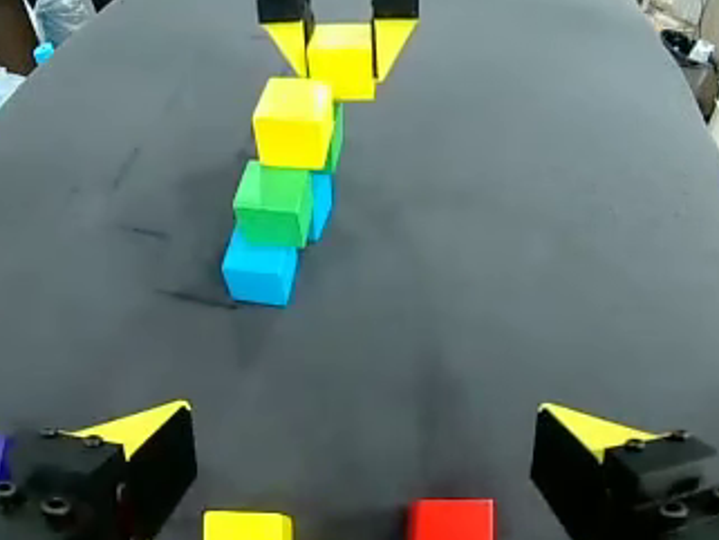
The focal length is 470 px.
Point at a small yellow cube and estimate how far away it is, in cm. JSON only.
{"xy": [337, 54], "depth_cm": 21.0}
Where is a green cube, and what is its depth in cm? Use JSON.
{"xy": [274, 196], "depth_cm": 20.7}
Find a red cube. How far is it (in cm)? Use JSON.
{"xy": [453, 532], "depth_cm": 14.8}
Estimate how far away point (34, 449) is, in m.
0.068
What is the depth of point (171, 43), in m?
0.411
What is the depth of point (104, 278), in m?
0.248
